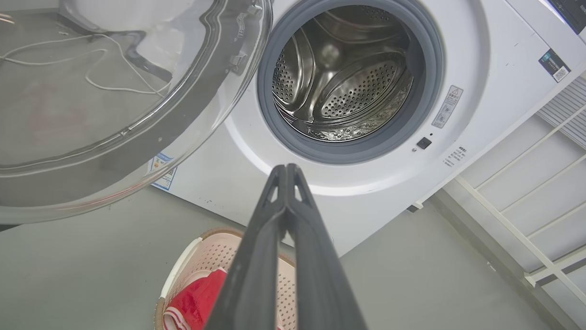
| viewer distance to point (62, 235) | 46.2 centimetres |
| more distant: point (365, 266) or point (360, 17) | Point (365, 266) |
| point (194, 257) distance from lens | 46.2 centimetres |
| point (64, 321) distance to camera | 38.0 centimetres |
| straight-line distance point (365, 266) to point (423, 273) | 35.5 centimetres |
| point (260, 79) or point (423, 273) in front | Point (260, 79) |
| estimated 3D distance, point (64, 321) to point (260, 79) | 54.7 centimetres |
